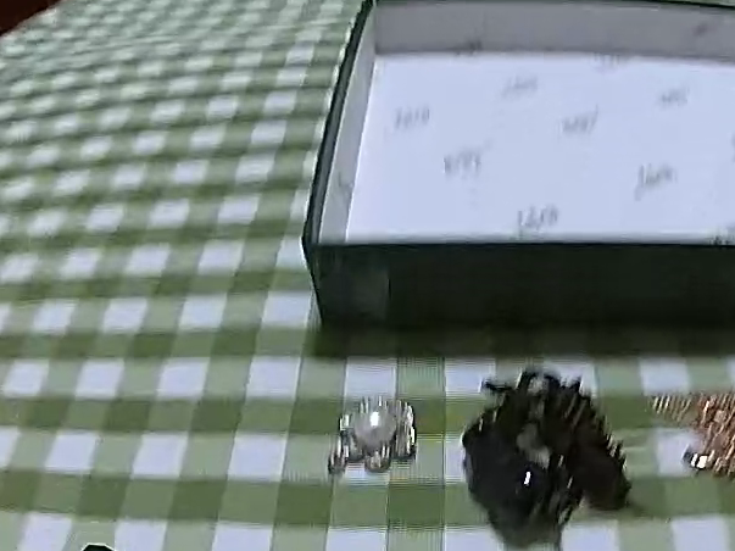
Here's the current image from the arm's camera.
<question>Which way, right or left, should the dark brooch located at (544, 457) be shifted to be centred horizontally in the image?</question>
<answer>left</answer>
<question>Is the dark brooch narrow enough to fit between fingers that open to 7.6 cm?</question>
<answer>yes</answer>
